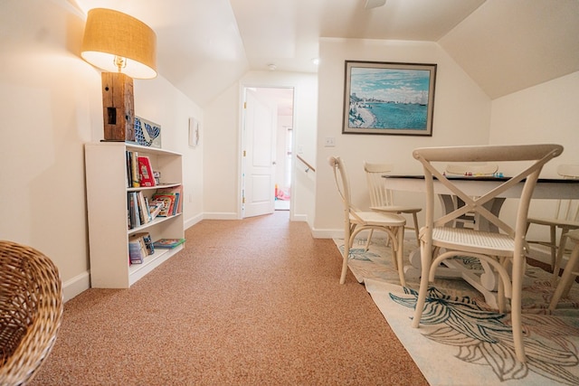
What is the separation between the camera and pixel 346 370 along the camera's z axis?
90 centimetres

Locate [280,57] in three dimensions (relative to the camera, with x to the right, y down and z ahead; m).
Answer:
(-0.13, -1.81, 3.23)

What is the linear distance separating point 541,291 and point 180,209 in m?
2.76

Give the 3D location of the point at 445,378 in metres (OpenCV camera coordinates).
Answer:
(0.56, 0.66, 0.87)

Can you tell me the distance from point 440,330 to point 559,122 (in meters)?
2.47

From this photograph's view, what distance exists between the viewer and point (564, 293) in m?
1.40

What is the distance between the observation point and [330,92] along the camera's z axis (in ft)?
9.18

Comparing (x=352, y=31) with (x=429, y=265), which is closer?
(x=429, y=265)

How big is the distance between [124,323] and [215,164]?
2.89 meters

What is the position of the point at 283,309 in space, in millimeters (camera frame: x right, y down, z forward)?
(-32, 629, 1307)

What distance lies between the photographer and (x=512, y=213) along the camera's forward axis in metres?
2.68

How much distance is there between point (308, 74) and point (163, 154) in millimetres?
2588

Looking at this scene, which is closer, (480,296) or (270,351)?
(270,351)

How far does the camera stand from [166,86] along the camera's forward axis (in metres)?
2.51

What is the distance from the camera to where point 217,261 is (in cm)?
201

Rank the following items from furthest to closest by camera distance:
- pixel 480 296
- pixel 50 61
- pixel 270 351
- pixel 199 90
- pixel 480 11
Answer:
1. pixel 199 90
2. pixel 480 11
3. pixel 480 296
4. pixel 50 61
5. pixel 270 351

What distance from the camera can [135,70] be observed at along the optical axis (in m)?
1.64

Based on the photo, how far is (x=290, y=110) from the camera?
6.70 meters

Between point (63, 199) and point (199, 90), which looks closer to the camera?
point (63, 199)

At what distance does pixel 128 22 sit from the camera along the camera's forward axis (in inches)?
52.2

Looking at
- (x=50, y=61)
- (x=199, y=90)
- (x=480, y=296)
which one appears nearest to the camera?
(x=50, y=61)

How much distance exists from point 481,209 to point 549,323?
0.79 meters

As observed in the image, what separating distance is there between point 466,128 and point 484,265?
211 centimetres
